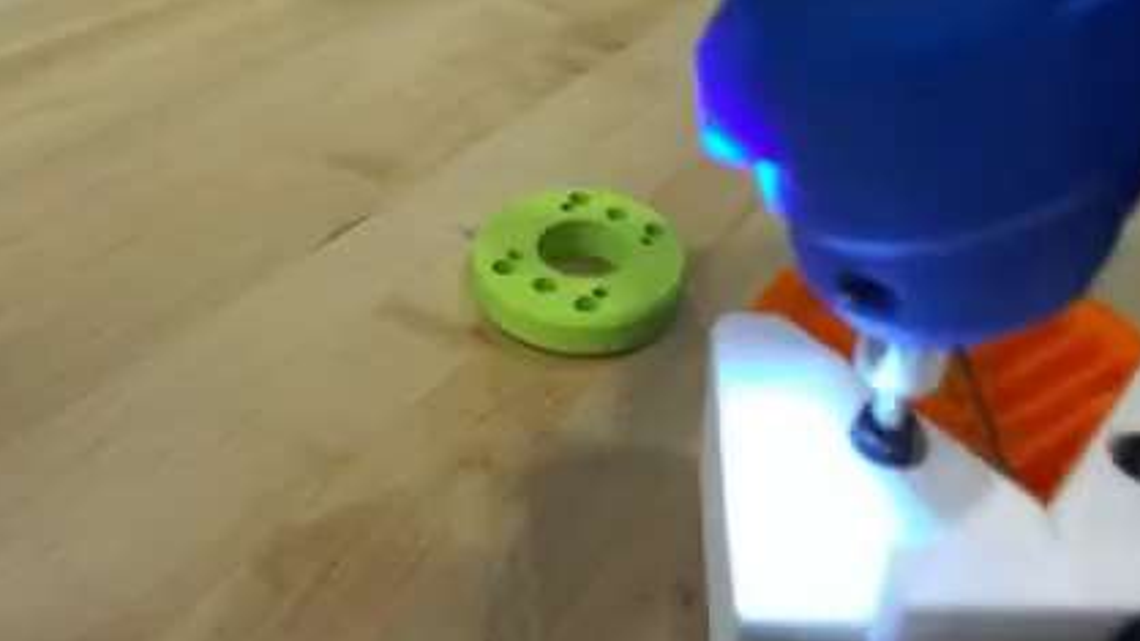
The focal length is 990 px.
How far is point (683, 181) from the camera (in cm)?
49.1
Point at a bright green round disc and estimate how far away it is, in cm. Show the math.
Pixel: (576, 252)
Edges: (473, 271), (683, 271)
Span in pixels = 683 − 473 = 210 px
Actual span ≈ 8.4 cm
Depth = focal length × actual span / span in pixels = 990 × 8.4 / 210 = 39.6 cm
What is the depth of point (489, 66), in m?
0.560
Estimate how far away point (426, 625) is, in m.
0.292
